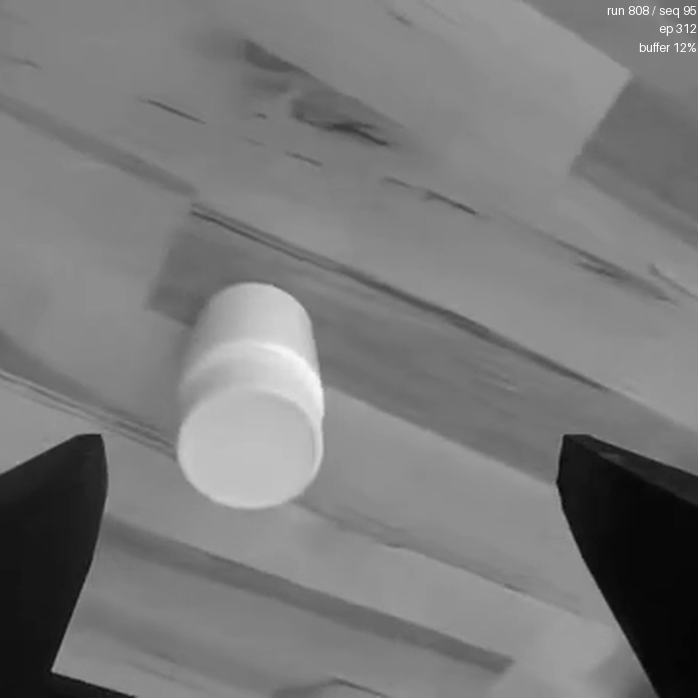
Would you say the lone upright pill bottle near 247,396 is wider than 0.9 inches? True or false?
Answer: True
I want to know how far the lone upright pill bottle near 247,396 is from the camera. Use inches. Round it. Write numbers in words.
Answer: Six inches
